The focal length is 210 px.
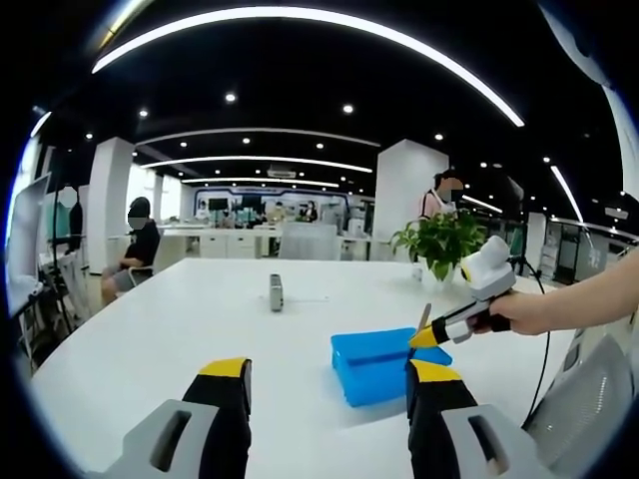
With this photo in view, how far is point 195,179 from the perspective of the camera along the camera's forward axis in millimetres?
4661

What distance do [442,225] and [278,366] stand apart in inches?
27.47

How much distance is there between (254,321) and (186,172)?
615.0cm

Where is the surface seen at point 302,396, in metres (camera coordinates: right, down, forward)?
(-0.041, 0.192, 0.247)

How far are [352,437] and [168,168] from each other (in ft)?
21.31

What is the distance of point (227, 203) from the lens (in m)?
4.66

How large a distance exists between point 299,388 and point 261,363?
8.4 centimetres

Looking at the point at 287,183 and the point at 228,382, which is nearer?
the point at 228,382

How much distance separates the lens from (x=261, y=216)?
191.11 inches

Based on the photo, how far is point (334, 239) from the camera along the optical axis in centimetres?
177.3

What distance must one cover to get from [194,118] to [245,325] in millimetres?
3635

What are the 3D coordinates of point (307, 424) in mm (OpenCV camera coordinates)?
(-29, 202, 198)

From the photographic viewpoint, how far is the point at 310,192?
15.912 ft

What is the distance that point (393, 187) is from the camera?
3.19 m

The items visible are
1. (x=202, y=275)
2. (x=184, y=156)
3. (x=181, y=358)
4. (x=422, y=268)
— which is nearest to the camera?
(x=181, y=358)

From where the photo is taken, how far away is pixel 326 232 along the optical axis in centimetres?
175.4

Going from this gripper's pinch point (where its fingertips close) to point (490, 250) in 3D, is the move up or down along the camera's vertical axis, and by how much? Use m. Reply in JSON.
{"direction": "up", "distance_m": 0.069}

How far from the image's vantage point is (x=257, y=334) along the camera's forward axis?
15.53 inches

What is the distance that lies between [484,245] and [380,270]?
0.83 meters

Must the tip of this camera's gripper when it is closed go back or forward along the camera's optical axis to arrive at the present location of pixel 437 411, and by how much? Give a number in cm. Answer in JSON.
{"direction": "back", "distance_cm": 6.1}

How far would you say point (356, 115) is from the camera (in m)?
2.60

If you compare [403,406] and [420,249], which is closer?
[403,406]

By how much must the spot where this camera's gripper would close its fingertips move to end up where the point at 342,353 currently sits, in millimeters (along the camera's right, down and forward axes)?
(16, 101, 215)

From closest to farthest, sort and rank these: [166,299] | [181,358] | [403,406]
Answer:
[403,406], [181,358], [166,299]

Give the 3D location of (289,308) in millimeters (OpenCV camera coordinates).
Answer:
(-111, 131, 537)

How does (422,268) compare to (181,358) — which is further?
(422,268)

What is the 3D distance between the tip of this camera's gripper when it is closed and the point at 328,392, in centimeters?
19.7
